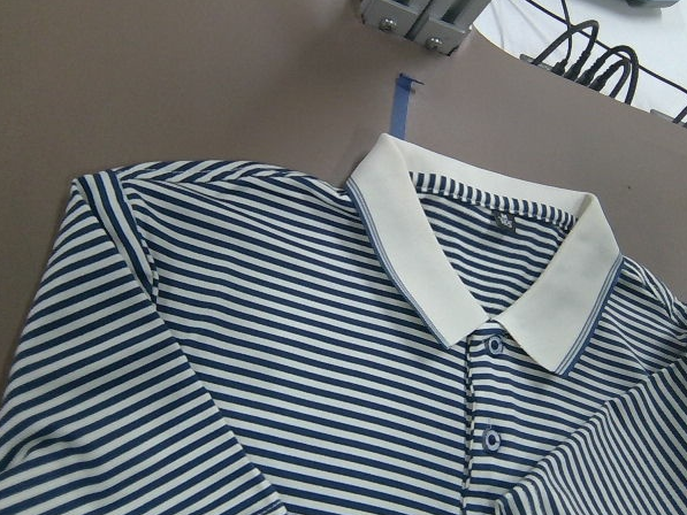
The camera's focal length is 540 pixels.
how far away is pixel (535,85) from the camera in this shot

Around 383 mm

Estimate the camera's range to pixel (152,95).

Around 268 mm

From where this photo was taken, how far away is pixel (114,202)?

Around 230 mm

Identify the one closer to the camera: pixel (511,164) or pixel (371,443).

Pixel (371,443)

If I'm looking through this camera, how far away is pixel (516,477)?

Around 266 mm

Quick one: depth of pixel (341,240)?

Around 277 mm

